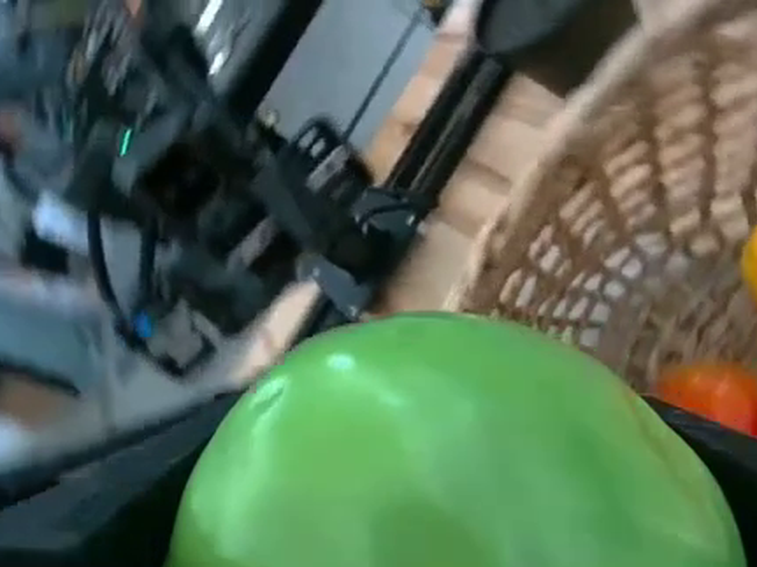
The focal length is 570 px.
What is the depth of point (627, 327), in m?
0.35
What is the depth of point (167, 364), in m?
0.34
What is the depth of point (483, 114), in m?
0.56
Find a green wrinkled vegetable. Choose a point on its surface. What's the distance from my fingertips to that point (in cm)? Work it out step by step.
Where the fingertips would meet: at (450, 416), depth ≈ 10.9 cm
Green wrinkled vegetable: at (445, 488), depth ≈ 6.1 cm
Forward = object depth - fingertip depth = 6.1 - 10.9 = -4.8 cm
Right of the fingertips ≈ -0.5 cm
Down from the fingertips ≈ 0.0 cm
Straight-line distance = √(forward² + right² + down²) = √((-4.8)² + (-0.5)² + 0.0²) = 4.8 cm
